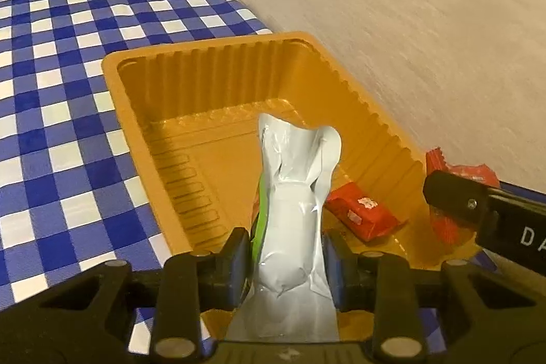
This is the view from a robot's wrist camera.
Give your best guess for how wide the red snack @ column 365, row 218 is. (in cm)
3.0 centimeters

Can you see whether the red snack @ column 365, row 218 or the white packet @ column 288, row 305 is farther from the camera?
the red snack

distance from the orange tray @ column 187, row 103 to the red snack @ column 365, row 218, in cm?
19.0 centimeters

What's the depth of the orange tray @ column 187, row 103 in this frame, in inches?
13.8 inches

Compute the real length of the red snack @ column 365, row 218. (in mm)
55 millimeters

